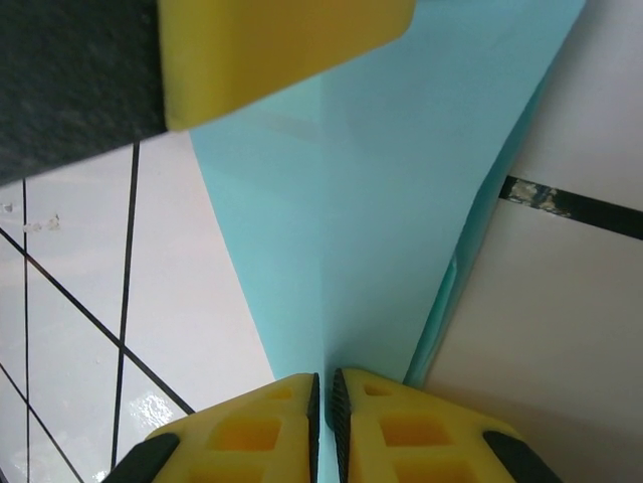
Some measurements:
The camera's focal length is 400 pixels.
A string stretched from the paper sheet @ (402, 201) to the spot at (109, 260) would measure 13 centimeters.
Going straight from the spot at (446, 218) to the spot at (195, 175) covers 8 centimeters.
The distance from the camera to the paper sheet @ (402, 201) is 8 centimeters.
Looking through the camera, the spot at (249, 304) is about 11 centimeters away.
Between the spot at (446, 218) and the spot at (130, 54), the nearer to the camera turns out to be the spot at (130, 54).
In the real scene, the spot at (569, 362) and the spot at (249, 304) are separated by 8 centimeters, point to point.
In the comparison between the spot at (405, 282) and the spot at (109, 260), the closer to the camera is the spot at (405, 282).
